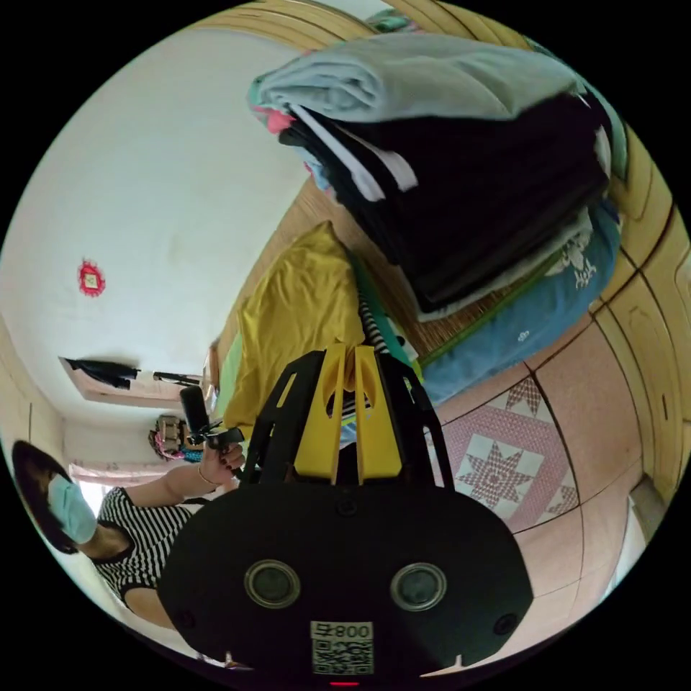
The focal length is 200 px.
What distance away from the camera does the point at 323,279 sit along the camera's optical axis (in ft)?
1.181

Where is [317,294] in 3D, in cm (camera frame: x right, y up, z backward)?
(-5.9, 10.8, -36.5)

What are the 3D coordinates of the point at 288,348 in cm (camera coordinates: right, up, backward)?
(-11.8, 0.9, -38.6)

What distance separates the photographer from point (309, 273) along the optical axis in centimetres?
38.4

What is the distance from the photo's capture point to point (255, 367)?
0.408 metres

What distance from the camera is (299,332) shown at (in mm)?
378

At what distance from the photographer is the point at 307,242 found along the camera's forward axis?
0.405 metres

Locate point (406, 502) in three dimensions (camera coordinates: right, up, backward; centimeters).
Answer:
(1.5, -4.1, -4.5)

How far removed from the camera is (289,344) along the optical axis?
0.387 metres

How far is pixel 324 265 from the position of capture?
0.363 m

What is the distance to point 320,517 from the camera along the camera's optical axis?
4.2cm

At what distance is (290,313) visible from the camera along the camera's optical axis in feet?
1.310
